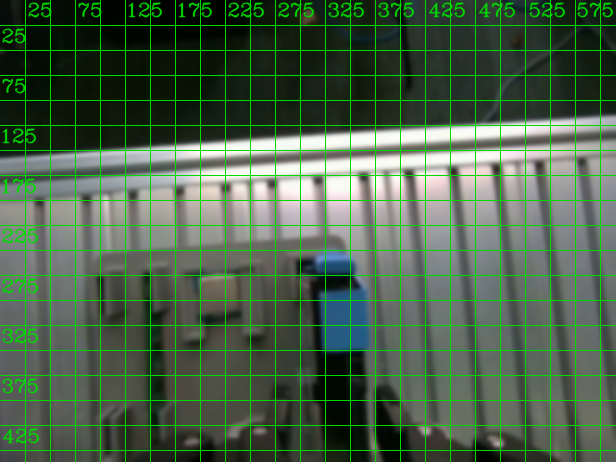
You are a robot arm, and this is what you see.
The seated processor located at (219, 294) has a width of 32 millimetres.
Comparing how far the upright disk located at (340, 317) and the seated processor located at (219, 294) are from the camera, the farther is the seated processor.
